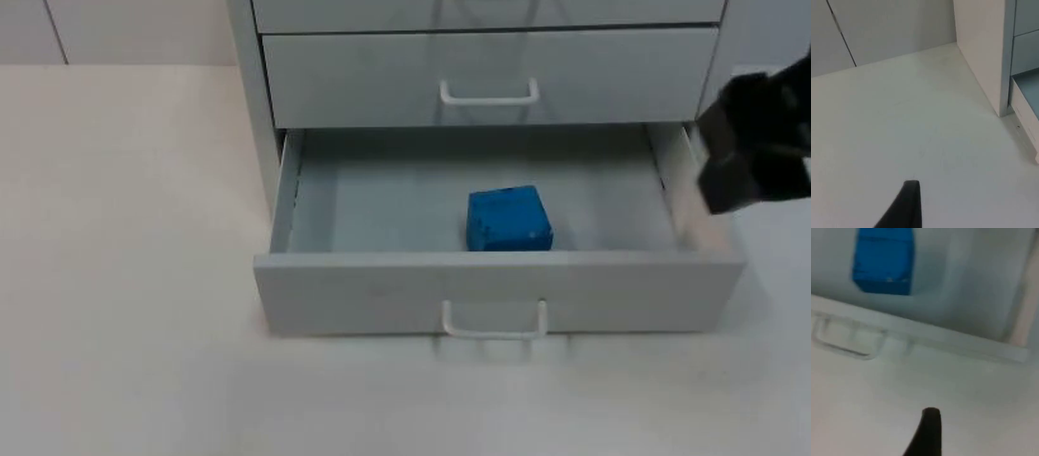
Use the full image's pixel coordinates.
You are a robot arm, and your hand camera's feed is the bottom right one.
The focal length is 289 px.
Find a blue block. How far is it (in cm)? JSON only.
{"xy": [883, 260], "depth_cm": 25.7}
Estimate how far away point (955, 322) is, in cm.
31.1
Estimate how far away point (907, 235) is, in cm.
25.7
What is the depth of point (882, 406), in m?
0.30
